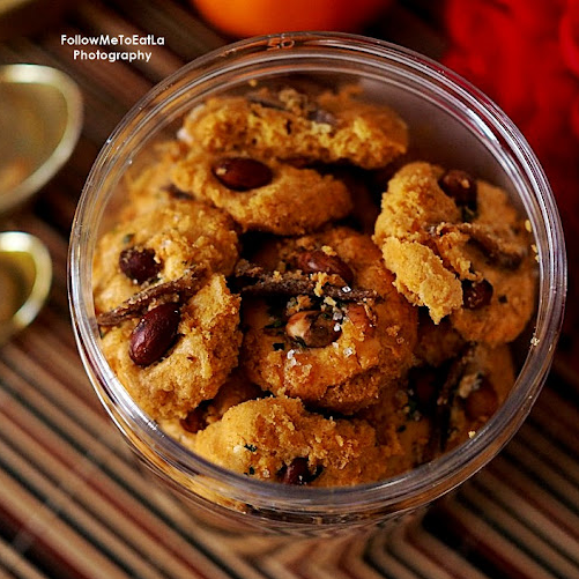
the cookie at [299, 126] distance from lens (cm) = 29.8
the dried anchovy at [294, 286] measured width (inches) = 0.2
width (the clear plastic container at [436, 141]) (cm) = 10.7
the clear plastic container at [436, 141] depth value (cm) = 31.7
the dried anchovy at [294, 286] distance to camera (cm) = 28.1
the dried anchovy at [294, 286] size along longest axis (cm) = 3.0
